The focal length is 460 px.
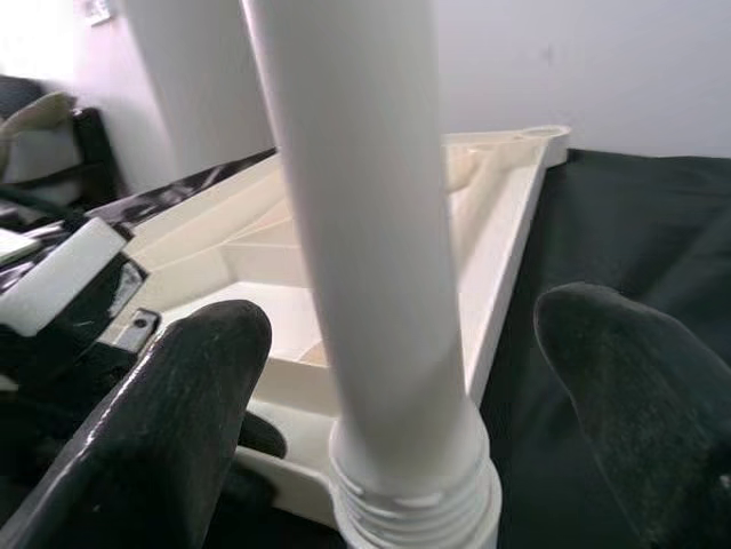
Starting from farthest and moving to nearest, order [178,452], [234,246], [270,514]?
[234,246]
[270,514]
[178,452]

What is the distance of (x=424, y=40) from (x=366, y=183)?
0.98 inches

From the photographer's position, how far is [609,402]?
7.6 cm

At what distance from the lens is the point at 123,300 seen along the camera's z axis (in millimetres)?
158

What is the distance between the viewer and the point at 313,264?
0.092 m

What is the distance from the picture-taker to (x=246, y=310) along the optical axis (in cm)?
9.1

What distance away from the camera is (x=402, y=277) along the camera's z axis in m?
0.085

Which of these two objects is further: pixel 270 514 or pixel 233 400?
pixel 270 514

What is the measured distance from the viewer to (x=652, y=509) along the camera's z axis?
0.216 feet

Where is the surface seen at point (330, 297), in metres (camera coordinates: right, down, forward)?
(-0.007, 0.005, 0.092)

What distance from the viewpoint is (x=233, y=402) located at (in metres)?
0.080

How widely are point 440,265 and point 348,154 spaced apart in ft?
0.094

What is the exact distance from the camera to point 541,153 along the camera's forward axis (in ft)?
1.716

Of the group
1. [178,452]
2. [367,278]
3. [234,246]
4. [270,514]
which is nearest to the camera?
[178,452]

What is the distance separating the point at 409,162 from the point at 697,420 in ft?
0.175

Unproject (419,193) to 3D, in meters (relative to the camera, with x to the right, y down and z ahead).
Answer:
(0.009, -0.013, 0.079)

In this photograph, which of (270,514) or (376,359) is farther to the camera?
(270,514)

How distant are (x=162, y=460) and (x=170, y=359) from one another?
0.015 meters

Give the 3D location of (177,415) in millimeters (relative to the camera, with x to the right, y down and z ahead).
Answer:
(-26, 20, 62)

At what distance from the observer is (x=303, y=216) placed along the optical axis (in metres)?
0.088

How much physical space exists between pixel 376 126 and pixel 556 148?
545 millimetres

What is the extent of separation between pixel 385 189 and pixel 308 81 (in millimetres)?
21
